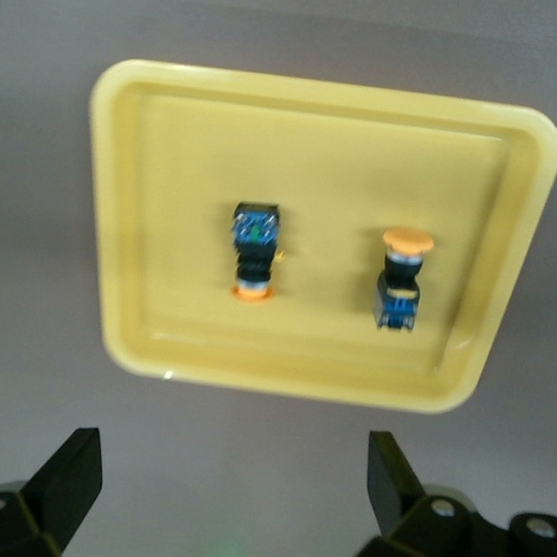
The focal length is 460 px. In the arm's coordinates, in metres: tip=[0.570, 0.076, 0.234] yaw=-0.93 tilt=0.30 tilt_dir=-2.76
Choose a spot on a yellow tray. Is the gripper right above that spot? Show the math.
Yellow tray: at (356, 162)
Where the gripper would land: (273, 249)
Gap right in the picture ≈ 0.062 m
Gap up in the picture ≈ 0.063 m
Picture right, in the arm's axes = (cos(yaw), sin(yaw)) = (cos(-0.93), sin(-0.93)) = (0.598, -0.802)
Picture up, in the arm's axes = (-sin(yaw), cos(yaw)) = (0.802, 0.598)
Move = gap right × picture right + gap up × picture up = 0.062 × (0.598, -0.802) + 0.063 × (0.802, 0.598) = (0.088, -0.012) m
New position = tip + move = (0.570, 0.076) + (0.088, -0.012) = (0.658, 0.064) m
Length of the move = √(0.088² + (-0.012)²) = 0.089 m
Lined up (within 0.02 m)? 0.089 ≥ 0.02, so no
